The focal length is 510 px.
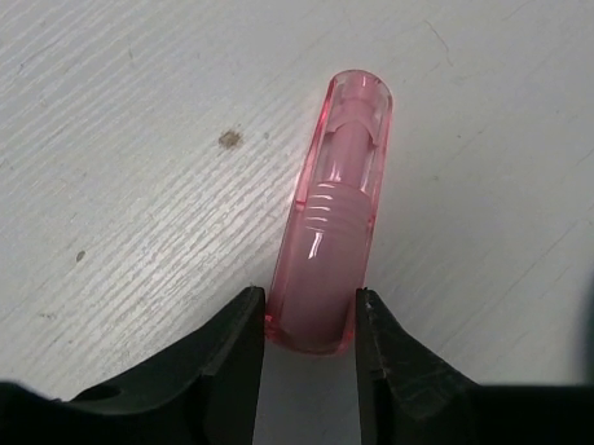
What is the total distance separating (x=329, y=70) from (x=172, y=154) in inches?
2.18

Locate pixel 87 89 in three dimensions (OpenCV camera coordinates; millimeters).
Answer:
(-62, -39, 156)

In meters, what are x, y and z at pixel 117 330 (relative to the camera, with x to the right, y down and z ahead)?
(-0.052, 0.032, 0.150)

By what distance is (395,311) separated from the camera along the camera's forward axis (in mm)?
156

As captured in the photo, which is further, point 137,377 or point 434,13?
point 434,13

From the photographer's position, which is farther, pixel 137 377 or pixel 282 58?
pixel 282 58

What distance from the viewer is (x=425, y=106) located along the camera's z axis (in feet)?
0.535

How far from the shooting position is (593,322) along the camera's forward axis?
160 mm

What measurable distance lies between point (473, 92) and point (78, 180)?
4.96 inches

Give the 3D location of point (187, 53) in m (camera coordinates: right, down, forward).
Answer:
(-0.033, -0.052, 0.159)

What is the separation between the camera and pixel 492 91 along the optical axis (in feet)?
0.542

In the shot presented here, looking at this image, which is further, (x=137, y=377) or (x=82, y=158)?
(x=82, y=158)

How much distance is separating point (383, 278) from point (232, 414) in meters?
0.070

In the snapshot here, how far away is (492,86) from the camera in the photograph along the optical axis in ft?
0.542

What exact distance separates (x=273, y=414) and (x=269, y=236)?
0.054 meters

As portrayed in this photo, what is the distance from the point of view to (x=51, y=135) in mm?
154

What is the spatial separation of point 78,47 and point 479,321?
0.149 m

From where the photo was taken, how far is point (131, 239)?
0.501 ft

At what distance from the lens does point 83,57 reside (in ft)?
0.515

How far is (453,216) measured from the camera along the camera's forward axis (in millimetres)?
160
